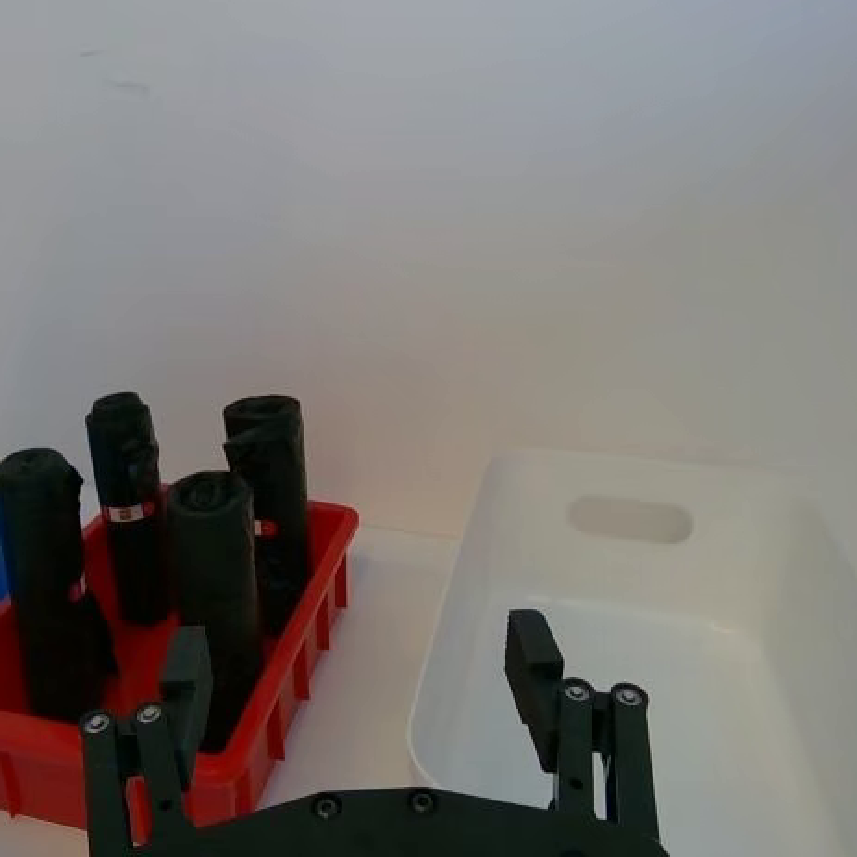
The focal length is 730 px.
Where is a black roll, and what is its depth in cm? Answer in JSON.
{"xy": [67, 648], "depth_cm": 39.5}
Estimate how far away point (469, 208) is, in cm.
50.8
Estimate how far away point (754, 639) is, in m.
0.456
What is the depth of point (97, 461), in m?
0.457
